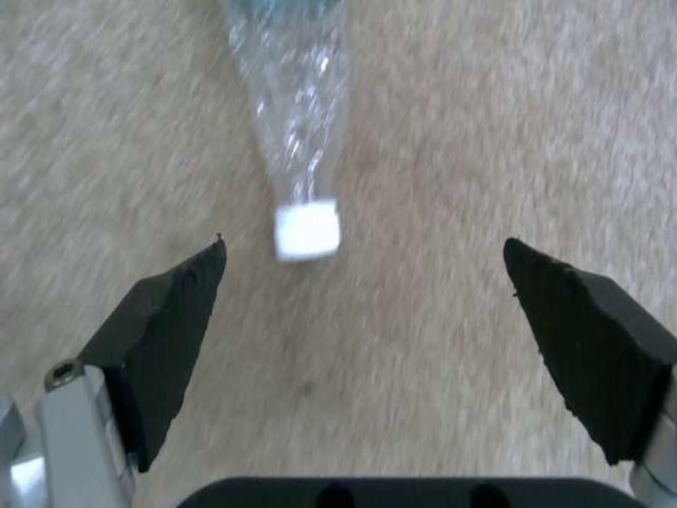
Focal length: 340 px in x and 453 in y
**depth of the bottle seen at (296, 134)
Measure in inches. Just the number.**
8.5

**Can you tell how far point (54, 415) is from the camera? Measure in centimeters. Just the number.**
6.3

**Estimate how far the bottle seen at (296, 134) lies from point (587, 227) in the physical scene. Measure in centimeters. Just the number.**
21.1

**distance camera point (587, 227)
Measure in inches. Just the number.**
9.6

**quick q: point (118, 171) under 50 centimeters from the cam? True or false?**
true

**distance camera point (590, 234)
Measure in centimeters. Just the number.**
24.4

